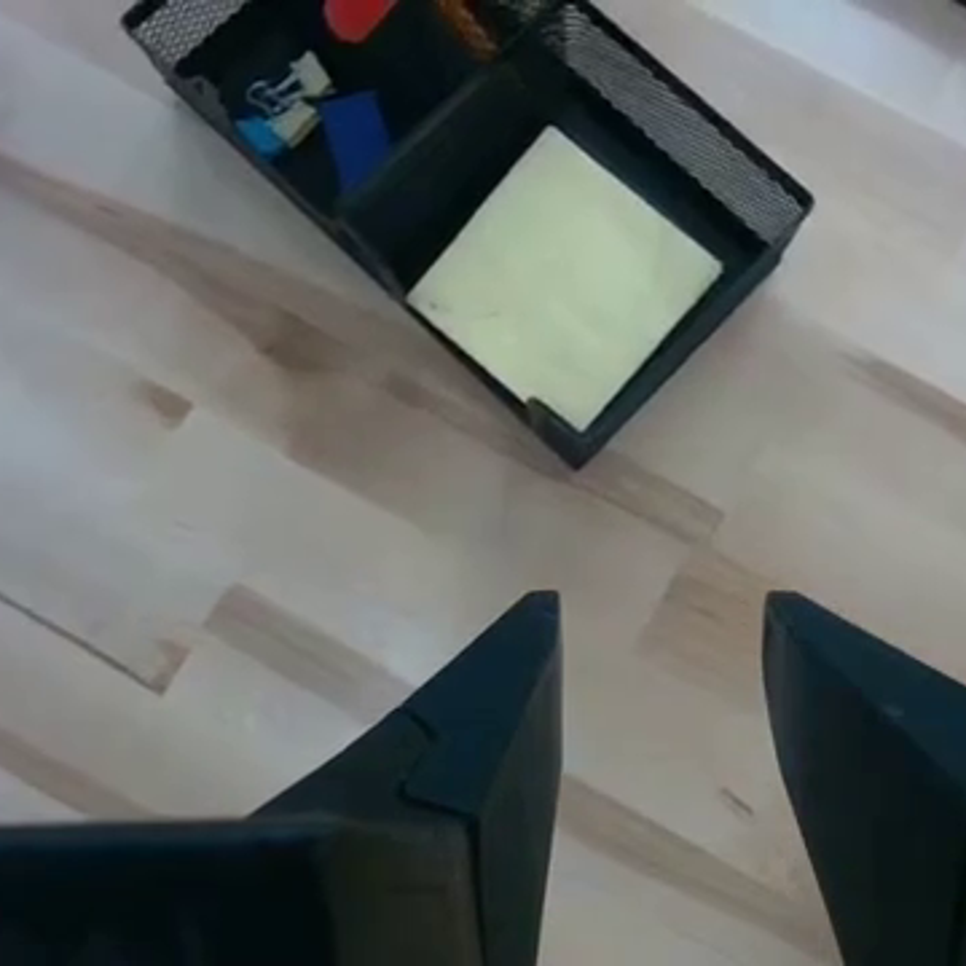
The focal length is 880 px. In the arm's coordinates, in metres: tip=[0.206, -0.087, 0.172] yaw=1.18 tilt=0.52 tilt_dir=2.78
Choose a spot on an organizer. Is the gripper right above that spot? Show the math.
Organizer: pixel (540, 68)
Going straight down, the gripper lands at: (641, 620)
Gap right in the image ≈ -0.033 m
Gap up in the image ≈ 0.181 m
Image right, in the arm's axes = (cos(yaw), sin(yaw)) = (cos(1.18), sin(1.18)) = (0.381, 0.925)
Image up, in the arm's axes = (-sin(yaw), cos(yaw)) = (-0.925, 0.381)
Move = gap right × image right + gap up × image up = -0.033 × (0.381, 0.925) + 0.181 × (-0.925, 0.381) = (-0.180, 0.038) m
New position = tip + move = (0.206, -0.087) + (-0.180, 0.038) = (0.026, -0.049) m
Length of the move = √((-0.180)² + 0.038²) = 0.184 m
Lined up (within 0.02 m)? 0.184 ≥ 0.02, so no
